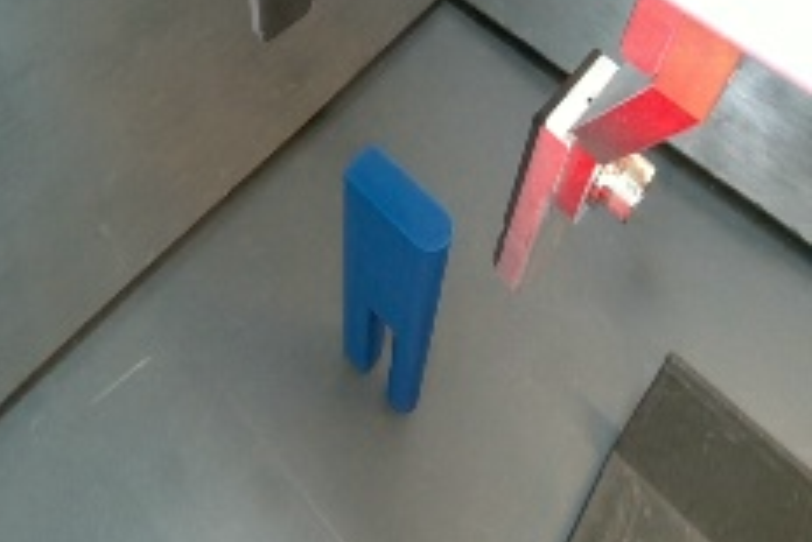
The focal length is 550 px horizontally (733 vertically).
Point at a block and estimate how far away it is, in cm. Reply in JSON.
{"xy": [397, 236], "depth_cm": 17.8}
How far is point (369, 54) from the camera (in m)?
0.347
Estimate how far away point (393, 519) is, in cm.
23.1
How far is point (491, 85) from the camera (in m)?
0.352
